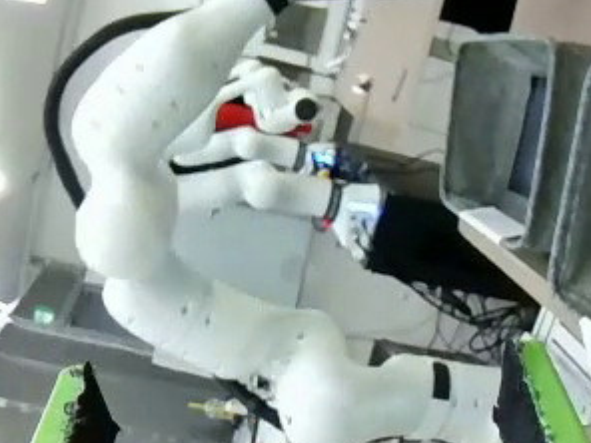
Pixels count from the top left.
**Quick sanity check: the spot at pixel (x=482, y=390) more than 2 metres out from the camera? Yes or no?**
no

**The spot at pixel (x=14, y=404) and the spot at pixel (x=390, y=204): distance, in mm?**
3027 millimetres

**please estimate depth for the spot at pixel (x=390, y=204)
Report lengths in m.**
1.920 metres

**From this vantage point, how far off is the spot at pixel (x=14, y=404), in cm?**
399.2 centimetres

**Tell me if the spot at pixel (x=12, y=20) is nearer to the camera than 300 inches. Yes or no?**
yes

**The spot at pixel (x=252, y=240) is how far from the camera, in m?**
5.349 metres

